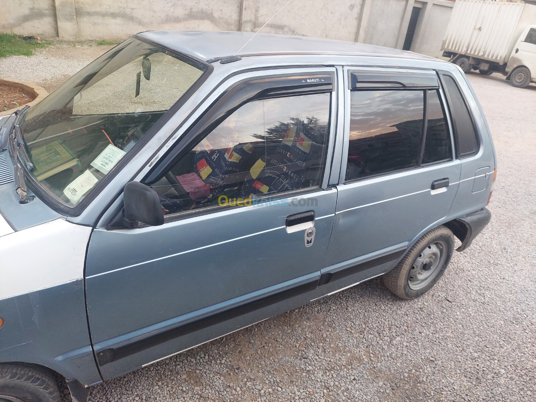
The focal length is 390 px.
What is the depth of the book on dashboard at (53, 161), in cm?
192.7
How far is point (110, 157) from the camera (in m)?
1.784
